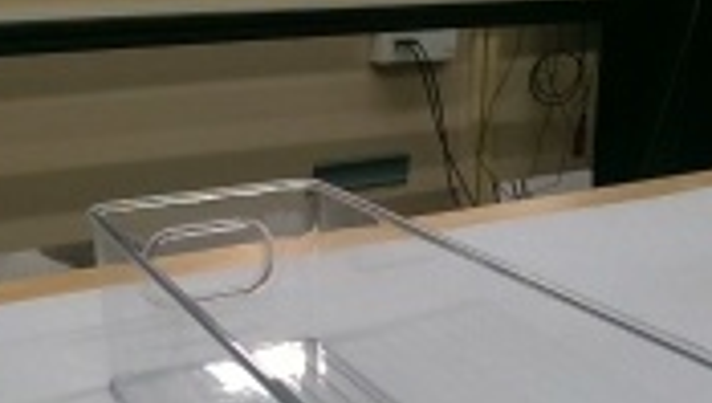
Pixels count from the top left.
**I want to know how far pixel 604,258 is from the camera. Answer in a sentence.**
Along the camera's viewing axis, pixel 604,258 is 0.51 meters out.

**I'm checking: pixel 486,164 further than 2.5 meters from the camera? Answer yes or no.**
no

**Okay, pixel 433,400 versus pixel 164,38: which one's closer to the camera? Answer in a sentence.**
Of pixel 433,400 and pixel 164,38, the shallower in depth is pixel 433,400.

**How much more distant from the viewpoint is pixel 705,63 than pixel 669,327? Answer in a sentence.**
Depth-wise, pixel 705,63 exceeds pixel 669,327 by 1.20 meters.

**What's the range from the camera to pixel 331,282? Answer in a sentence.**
Pixel 331,282 is at a depth of 0.35 meters.

